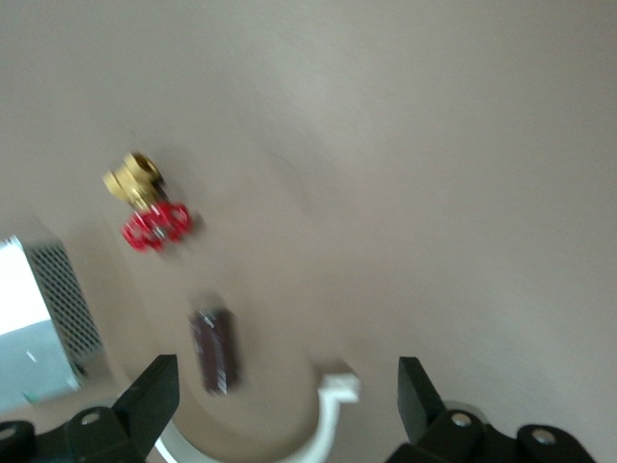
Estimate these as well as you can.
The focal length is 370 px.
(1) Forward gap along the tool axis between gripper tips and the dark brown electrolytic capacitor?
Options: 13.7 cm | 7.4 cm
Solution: 13.7 cm
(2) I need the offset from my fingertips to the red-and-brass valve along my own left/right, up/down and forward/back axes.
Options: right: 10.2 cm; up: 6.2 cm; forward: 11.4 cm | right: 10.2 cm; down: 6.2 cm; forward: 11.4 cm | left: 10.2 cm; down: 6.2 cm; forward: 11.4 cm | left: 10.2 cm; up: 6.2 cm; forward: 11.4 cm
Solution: left: 10.2 cm; up: 6.2 cm; forward: 11.4 cm
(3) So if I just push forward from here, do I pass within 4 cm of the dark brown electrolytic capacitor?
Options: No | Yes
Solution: No
